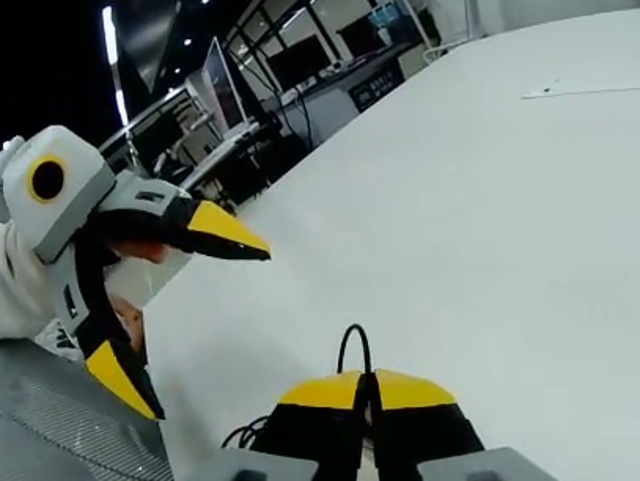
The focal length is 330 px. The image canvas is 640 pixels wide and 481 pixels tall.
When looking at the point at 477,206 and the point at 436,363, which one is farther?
the point at 477,206

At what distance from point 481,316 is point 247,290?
269 mm

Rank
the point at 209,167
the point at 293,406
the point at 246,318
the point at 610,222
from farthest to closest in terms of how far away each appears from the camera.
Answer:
the point at 209,167 → the point at 246,318 → the point at 610,222 → the point at 293,406

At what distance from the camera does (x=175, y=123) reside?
3426mm

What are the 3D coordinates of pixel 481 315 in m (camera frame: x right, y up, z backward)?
(0.094, -0.046, -0.177)

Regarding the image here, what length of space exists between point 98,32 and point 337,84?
274.6 cm

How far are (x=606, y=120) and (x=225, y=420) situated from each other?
17.28 inches

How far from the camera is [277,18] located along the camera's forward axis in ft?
13.020

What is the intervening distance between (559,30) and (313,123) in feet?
6.273

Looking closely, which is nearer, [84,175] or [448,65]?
[84,175]

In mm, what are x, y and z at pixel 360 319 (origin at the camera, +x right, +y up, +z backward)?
(29, -58, -237)

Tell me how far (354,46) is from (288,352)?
3.437 m

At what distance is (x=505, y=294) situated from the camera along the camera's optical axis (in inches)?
6.94

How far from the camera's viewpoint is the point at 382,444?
66mm

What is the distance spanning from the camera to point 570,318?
0.136 metres

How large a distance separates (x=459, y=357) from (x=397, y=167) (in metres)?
0.291

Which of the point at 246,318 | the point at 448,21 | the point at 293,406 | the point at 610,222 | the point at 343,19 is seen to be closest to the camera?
the point at 293,406

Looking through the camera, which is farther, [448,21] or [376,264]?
[448,21]

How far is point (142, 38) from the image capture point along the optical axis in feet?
2.284

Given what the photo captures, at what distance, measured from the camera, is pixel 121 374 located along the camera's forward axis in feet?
0.470

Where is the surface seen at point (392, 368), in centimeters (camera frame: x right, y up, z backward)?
(4.2, -7.8, -18.8)

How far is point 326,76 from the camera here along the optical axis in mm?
2547

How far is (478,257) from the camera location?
0.214m
